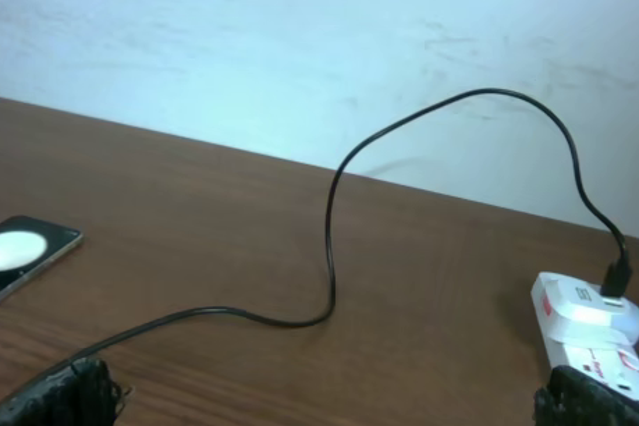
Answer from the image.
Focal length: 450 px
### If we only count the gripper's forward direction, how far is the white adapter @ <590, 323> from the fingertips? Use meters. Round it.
0.20

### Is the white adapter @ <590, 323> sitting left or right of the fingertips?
right

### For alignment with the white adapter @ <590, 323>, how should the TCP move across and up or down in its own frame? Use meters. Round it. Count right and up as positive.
[0.19, -0.14]

